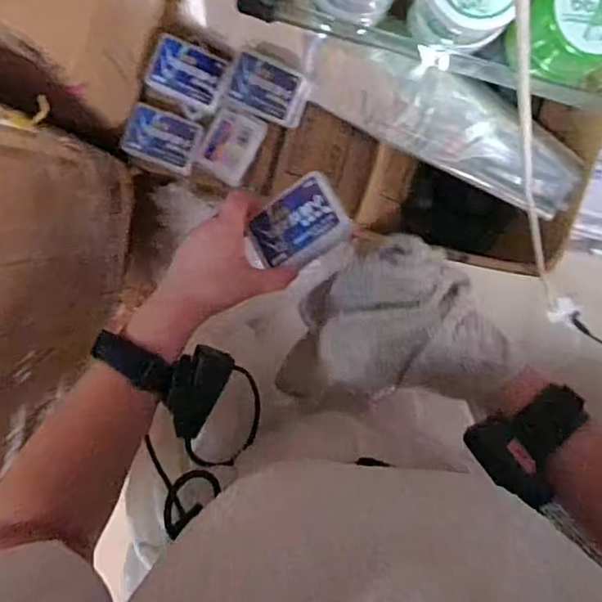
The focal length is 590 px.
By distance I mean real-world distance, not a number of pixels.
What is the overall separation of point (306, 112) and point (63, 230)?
0.369 meters

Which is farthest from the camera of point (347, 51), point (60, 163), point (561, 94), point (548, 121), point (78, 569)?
point (548, 121)

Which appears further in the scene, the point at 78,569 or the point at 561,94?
the point at 561,94

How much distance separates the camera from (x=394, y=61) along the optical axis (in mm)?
731

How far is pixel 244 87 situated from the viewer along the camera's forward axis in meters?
0.693

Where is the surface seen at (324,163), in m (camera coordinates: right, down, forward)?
(0.031, -0.184, 0.785)

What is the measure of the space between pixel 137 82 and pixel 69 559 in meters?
0.552

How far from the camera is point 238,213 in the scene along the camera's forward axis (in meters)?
0.490

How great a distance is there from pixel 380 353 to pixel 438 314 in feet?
0.251

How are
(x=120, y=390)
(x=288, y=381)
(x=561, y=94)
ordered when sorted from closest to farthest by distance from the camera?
(x=120, y=390)
(x=288, y=381)
(x=561, y=94)

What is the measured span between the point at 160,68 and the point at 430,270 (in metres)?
0.429

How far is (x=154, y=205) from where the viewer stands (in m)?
0.845

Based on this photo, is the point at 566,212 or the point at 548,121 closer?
the point at 566,212

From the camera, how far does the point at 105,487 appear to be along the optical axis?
0.415 metres

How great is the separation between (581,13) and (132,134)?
497 mm

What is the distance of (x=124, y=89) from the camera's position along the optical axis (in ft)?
2.133

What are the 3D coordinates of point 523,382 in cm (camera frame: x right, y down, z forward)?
(17.3, 6.3, 45.5)

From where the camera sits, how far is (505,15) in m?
0.534

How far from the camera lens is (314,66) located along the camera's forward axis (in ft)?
2.468

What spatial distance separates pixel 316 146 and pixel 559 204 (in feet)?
1.072

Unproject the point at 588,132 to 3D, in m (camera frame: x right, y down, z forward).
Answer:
(0.374, -0.220, 0.762)

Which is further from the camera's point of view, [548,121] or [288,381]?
[548,121]

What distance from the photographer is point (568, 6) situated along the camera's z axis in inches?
21.27
